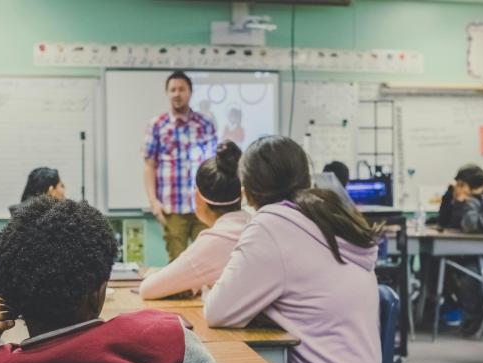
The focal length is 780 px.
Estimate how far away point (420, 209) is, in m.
6.219
